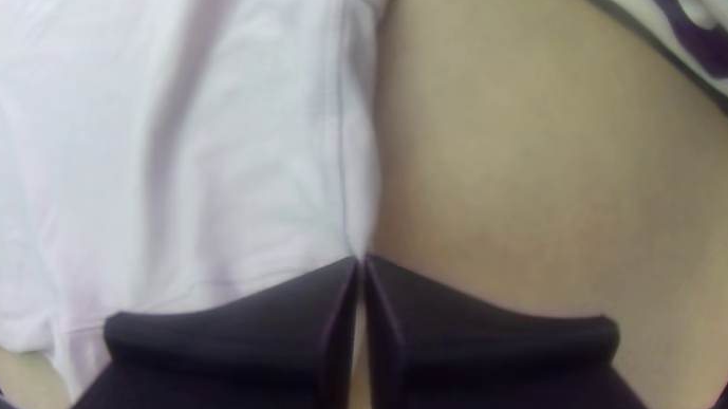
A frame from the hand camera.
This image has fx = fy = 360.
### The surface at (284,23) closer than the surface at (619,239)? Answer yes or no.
no

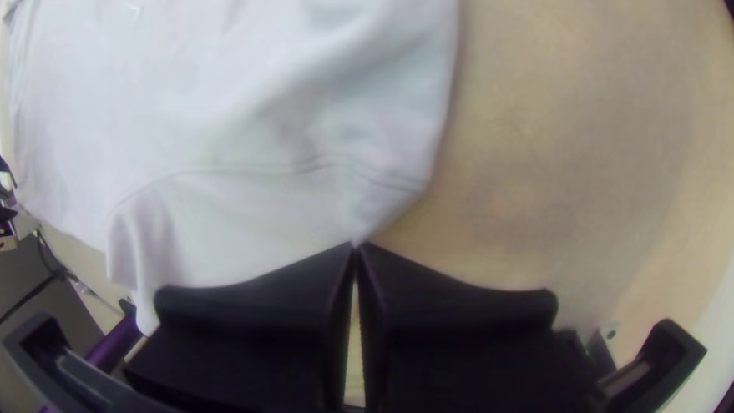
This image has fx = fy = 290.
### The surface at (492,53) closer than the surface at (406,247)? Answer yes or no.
yes

